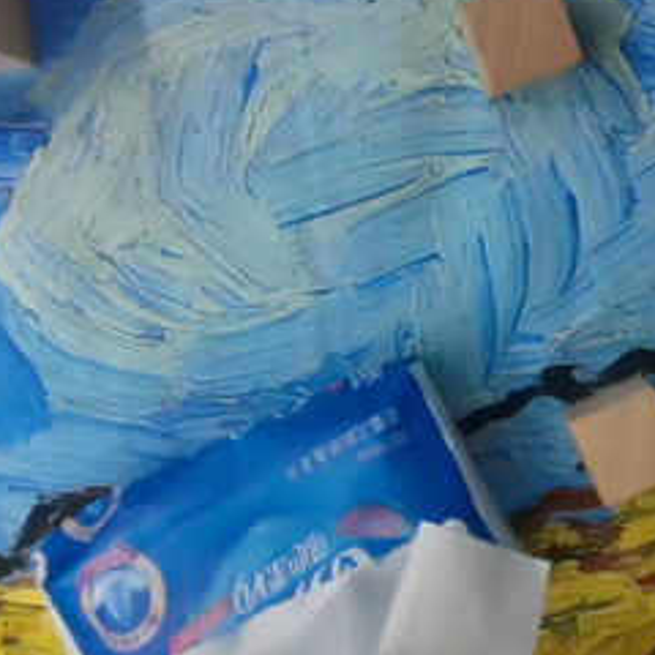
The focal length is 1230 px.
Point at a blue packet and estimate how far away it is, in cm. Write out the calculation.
Pixel: (298, 500)
Endpoints: (58, 621), (463, 450)
Apparent size = √((463 − 58)² + (621 − 450)²) = 440 px
Physical size ≈ 13.8 cm
Depth = focal length × physical size / apparent size = 1230 × 13.8 / 440 = 38.6 cm
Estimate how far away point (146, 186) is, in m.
0.413
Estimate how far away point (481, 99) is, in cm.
40.7
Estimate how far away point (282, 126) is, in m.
0.410
